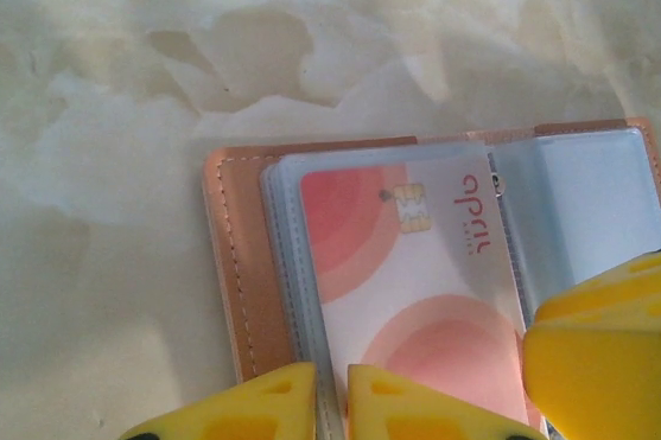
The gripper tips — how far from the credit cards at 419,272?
It's 0.033 meters.

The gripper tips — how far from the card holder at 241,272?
It's 0.030 meters.

